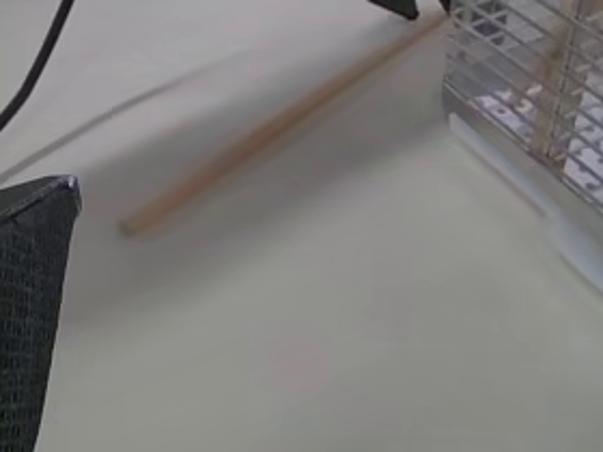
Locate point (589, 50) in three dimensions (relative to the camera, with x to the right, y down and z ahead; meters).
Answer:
(0.096, -0.059, 0.287)

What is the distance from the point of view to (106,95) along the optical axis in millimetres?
386

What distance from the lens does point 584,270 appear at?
1.028 feet

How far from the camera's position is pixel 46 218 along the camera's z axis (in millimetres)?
89

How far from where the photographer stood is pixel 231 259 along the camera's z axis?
0.32 metres

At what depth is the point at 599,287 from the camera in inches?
12.15

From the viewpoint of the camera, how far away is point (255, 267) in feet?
1.03

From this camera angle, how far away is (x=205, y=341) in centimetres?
28.9

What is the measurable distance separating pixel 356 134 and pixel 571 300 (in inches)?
4.54

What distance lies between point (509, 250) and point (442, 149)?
61mm

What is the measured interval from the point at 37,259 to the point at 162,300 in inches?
8.63

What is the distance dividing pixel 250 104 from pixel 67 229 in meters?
0.29

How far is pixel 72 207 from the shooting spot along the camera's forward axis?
9.7cm

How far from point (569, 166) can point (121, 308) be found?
17.4 cm

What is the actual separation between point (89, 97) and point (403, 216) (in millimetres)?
157

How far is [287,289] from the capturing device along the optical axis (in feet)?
1.01

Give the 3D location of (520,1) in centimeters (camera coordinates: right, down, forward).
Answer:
(8.3, -8.5, 32.0)

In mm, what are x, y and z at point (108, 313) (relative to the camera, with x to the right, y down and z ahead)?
(-68, 30, 297)
